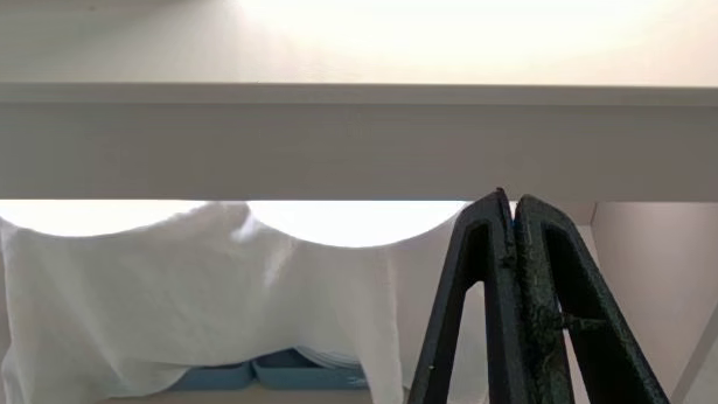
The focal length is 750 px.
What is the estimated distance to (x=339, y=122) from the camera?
1.500 ft

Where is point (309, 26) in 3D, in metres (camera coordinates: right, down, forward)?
(-0.028, -0.105, 0.477)

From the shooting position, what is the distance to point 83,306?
0.750 m

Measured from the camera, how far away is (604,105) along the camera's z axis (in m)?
0.441

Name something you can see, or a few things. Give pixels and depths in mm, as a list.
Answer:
- white cloth [166, 305]: 754 mm

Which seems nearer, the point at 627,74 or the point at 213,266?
the point at 627,74

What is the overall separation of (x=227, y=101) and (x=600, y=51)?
0.724 ft

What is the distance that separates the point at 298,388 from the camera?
84.0 cm

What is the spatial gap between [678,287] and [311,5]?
0.418 meters

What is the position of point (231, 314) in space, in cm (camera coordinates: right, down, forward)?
(-12.0, 11.0, 74.8)

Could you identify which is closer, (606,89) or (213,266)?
(606,89)

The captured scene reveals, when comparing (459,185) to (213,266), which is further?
(213,266)

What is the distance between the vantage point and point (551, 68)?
1.449ft

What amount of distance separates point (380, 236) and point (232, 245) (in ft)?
0.453

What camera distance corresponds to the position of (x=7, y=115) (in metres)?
0.466

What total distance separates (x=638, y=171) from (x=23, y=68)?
1.209 feet

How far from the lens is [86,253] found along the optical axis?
718 mm

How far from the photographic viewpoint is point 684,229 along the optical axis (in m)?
0.654
